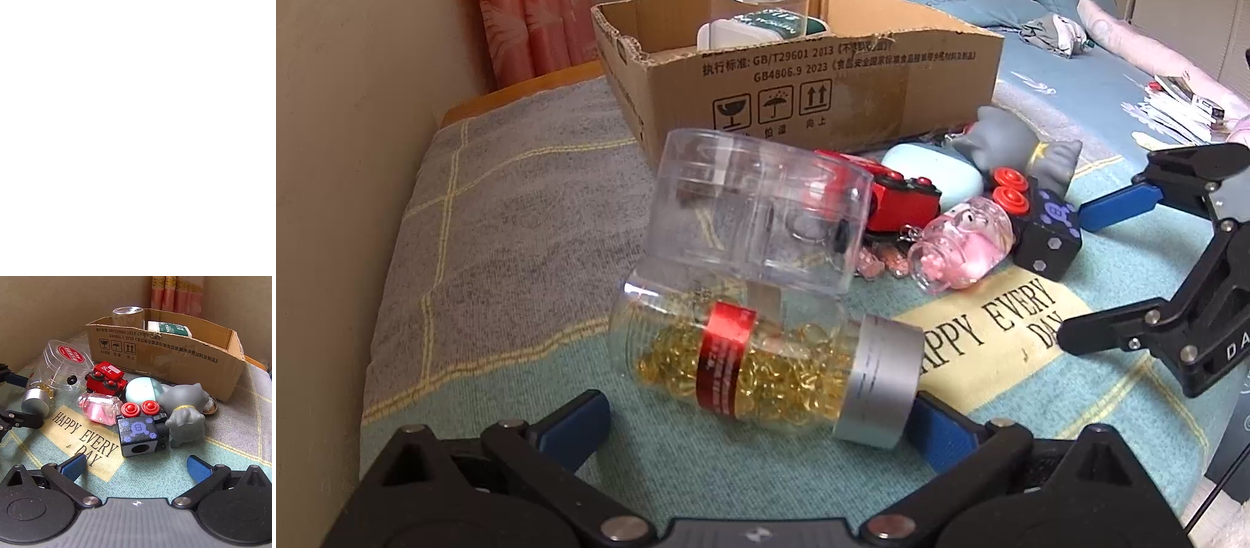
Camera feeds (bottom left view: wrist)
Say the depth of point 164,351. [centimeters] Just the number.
20.0
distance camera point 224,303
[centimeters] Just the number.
87.7
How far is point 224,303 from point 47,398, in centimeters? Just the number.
137.6
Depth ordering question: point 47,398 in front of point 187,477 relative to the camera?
No
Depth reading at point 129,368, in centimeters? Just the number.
25.1
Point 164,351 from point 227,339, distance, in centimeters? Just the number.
26.2
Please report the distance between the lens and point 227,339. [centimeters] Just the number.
32.6
